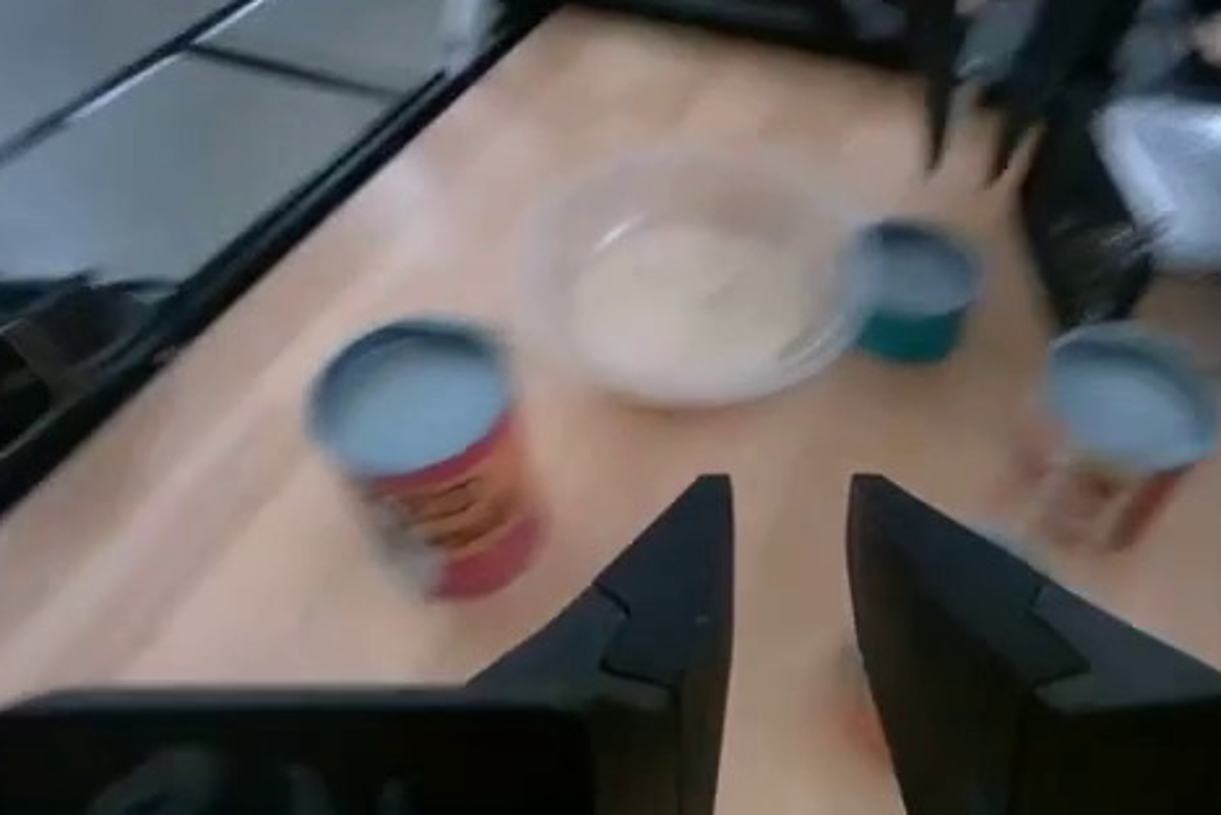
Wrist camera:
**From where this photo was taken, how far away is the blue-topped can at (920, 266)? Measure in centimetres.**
38 cm

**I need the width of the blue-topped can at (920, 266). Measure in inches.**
2 in

